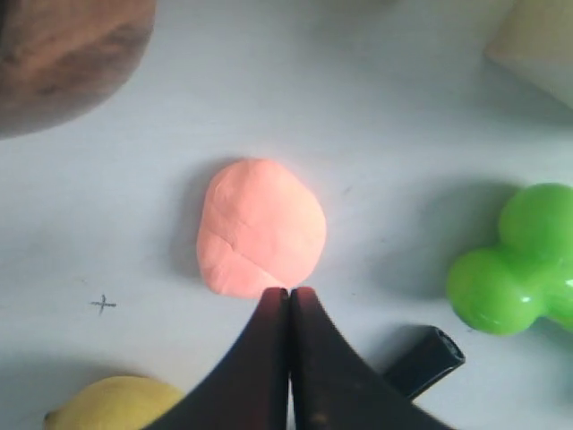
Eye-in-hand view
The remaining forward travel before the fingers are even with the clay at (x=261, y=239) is 4 centimetres.
